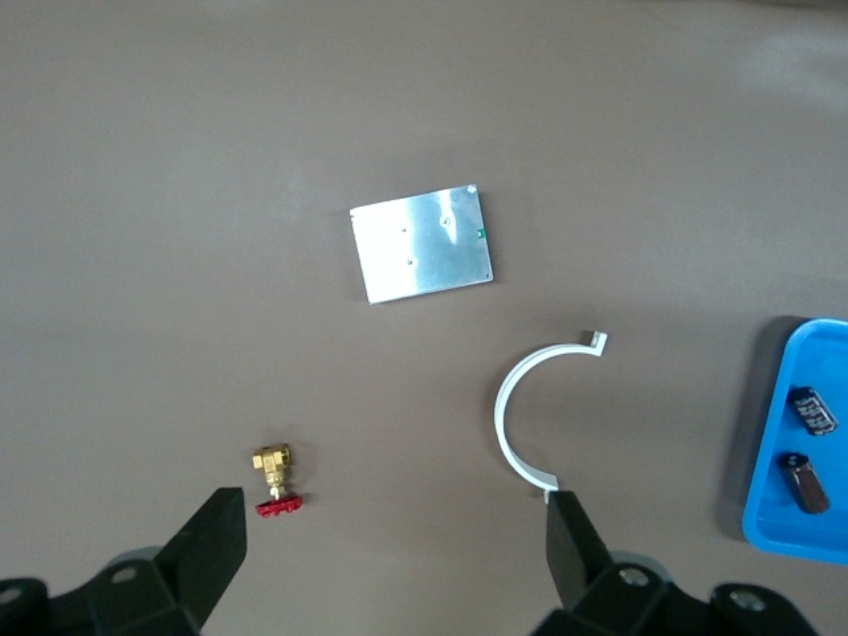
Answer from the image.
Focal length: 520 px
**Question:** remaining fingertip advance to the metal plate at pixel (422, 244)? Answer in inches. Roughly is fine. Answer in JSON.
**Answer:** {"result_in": 15}

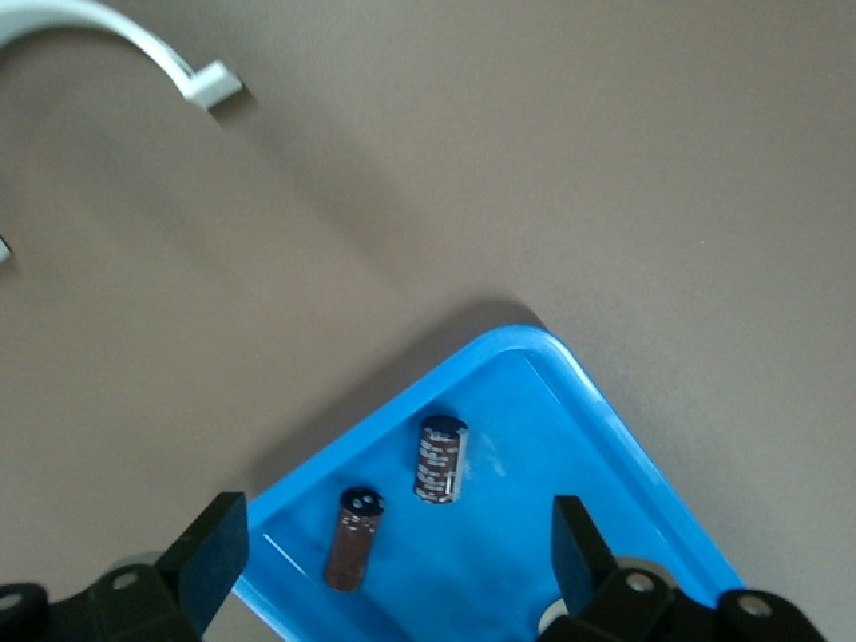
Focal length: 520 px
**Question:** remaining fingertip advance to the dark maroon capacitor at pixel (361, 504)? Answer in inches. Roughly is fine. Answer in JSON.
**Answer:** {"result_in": 6}

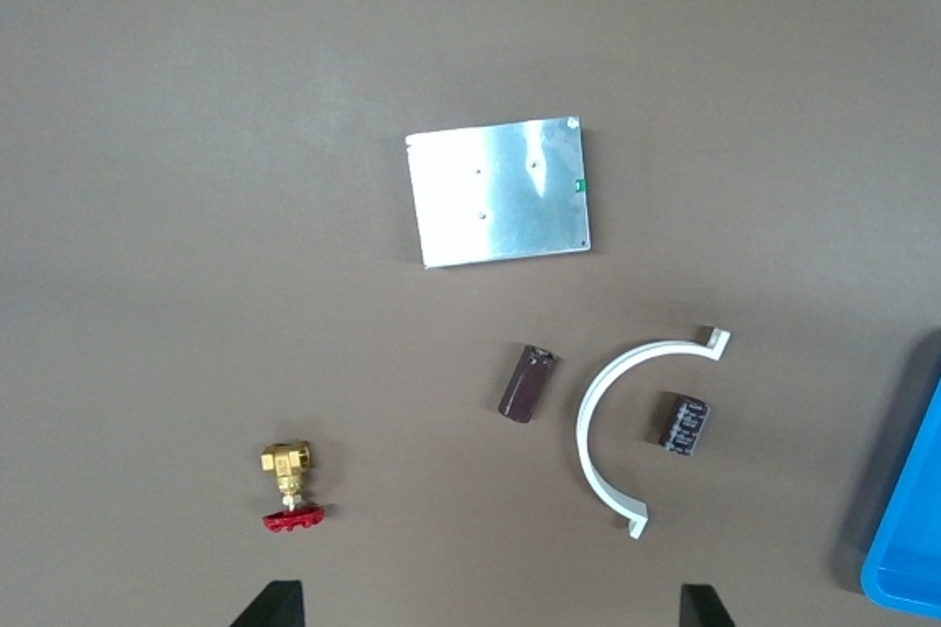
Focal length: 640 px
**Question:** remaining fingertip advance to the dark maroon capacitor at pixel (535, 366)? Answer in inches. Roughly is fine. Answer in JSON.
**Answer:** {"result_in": 15}

